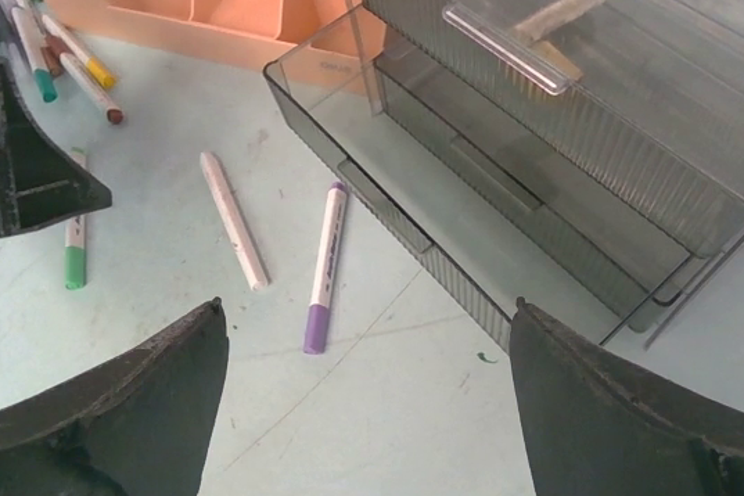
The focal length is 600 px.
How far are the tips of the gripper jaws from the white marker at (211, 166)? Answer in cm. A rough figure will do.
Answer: 33 centimetres
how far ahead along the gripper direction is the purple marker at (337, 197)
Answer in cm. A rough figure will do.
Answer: 21 centimetres
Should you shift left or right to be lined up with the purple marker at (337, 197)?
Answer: Left
